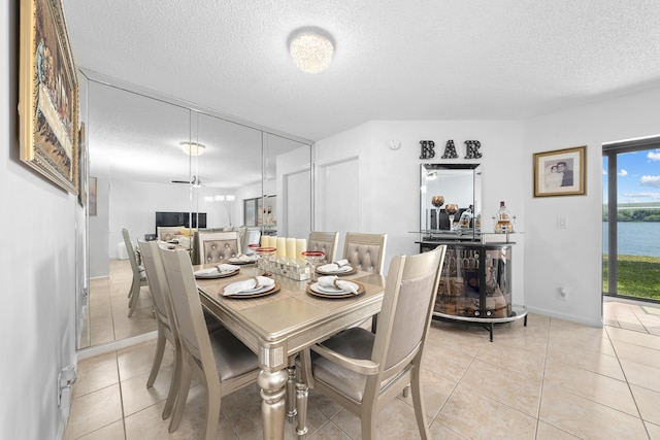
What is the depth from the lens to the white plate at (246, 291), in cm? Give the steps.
Edge pixels: (222, 291), (279, 290)
Real size parallel to the image plane ≈ 29.7 cm
Size in the image = √((279 − 222)² + (291 − 290)²) = 57 px
Focal length ≈ 240 px
Distance from the camera = focal length × real size / size in the image = 240 × 29.7 / 57 = 125.1 cm
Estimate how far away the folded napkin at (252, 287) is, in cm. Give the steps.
Edge pixels: (222, 293), (274, 281)
Real size parallel to the image plane ≈ 29.2 cm
Size in the image = √((274 − 222)² + (293 − 281)²) = 53 px
Distance from the camera = focal length × real size / size in the image = 240 × 29.2 / 53 = 132.2 cm
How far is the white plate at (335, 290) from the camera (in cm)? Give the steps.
Edge pixels: (310, 288), (359, 287)
Real size parallel to the image plane ≈ 26.3 cm
Size in the image = √((359 − 310)² + (288 − 287)²) = 49 px
Distance from the camera = focal length × real size / size in the image = 240 × 26.3 / 49 = 128.8 cm
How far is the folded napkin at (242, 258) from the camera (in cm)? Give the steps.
Edge pixels: (227, 259), (256, 259)
Real size parallel to the image plane ≈ 25.9 cm
Size in the image = 256 − 227 = 29 px
Distance from the camera = focal length × real size / size in the image = 240 × 25.9 / 29 = 214.3 cm
